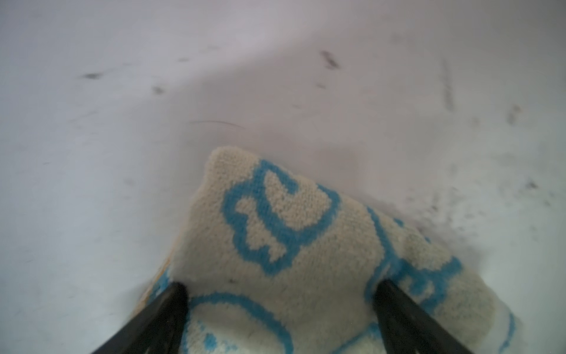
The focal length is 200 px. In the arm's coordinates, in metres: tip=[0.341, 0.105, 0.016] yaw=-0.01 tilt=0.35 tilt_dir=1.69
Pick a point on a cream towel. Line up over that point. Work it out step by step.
Cream towel: pixel (291, 245)
Going straight down, the gripper lands at: (282, 280)
Offset right in the image ≈ 0.004 m
Offset up in the image ≈ 0.022 m
Image right, in the arm's axes = (cos(yaw), sin(yaw)) = (cos(-0.01), sin(-0.01)) = (1.000, -0.010)
Image up, in the arm's axes = (-sin(yaw), cos(yaw)) = (0.010, 1.000)
Move = offset right × image right + offset up × image up = 0.004 × (1.000, -0.010) + 0.022 × (0.010, 1.000) = (0.004, 0.022) m
Target = tip + move = (0.341, 0.105) + (0.004, 0.022) = (0.345, 0.127) m
Length of the move = √(0.004² + 0.022²) = 0.022 m
Lined up already (within 0.02 m)? 0.022 ≥ 0.02, so no
